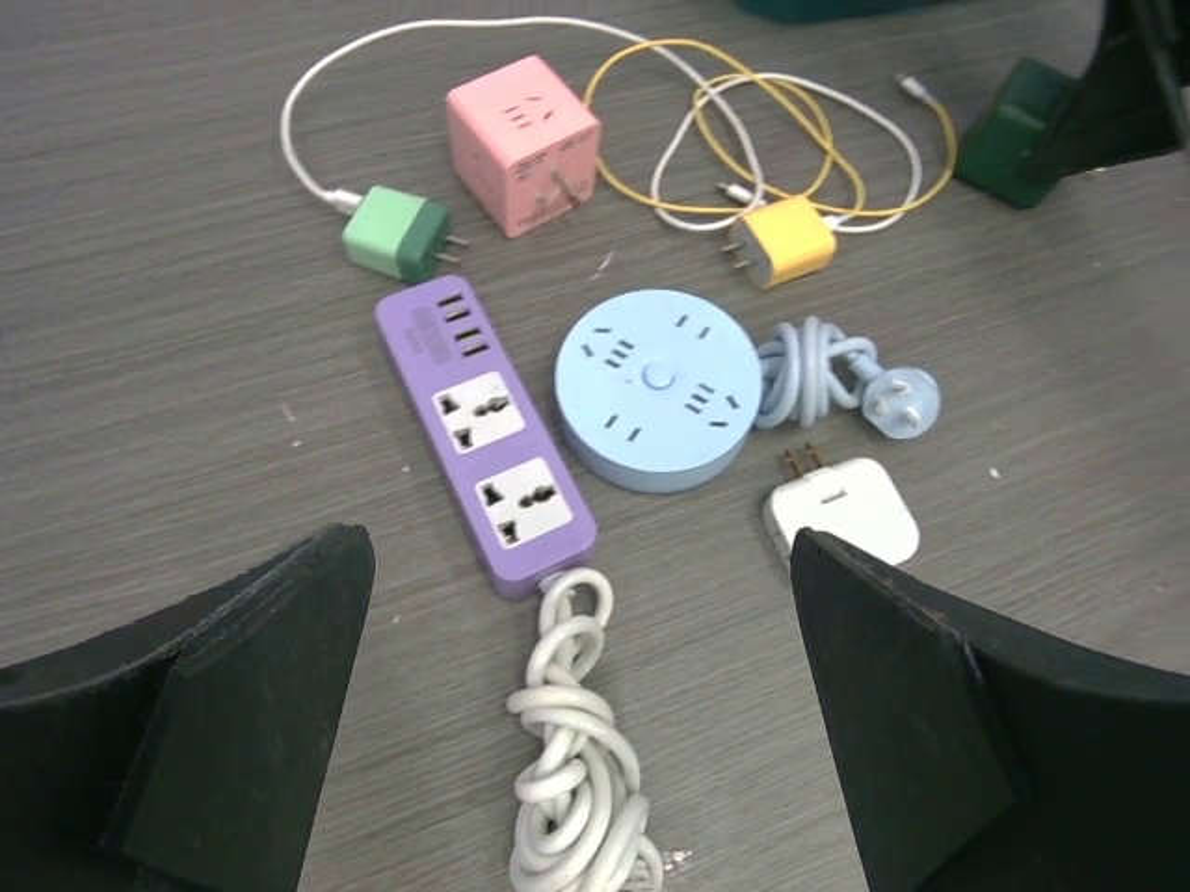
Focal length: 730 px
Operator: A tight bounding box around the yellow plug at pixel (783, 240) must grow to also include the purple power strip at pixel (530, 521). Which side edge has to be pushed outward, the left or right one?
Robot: Left
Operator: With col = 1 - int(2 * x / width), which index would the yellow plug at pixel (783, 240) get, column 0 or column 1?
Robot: Column 0
